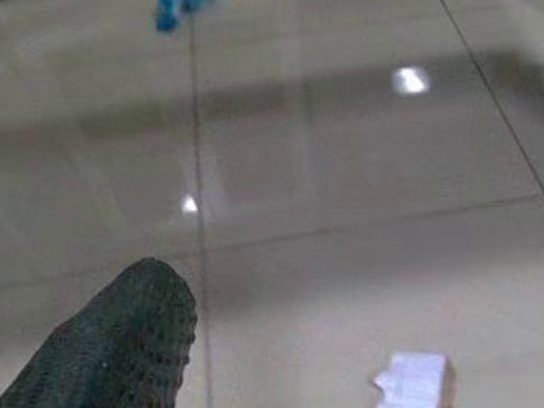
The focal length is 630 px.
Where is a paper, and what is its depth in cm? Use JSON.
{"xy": [413, 397], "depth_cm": 76.1}
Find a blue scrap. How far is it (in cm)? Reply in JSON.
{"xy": [178, 2], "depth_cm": 132.0}
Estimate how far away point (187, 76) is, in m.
1.19
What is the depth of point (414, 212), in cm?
95.1
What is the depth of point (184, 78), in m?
1.19
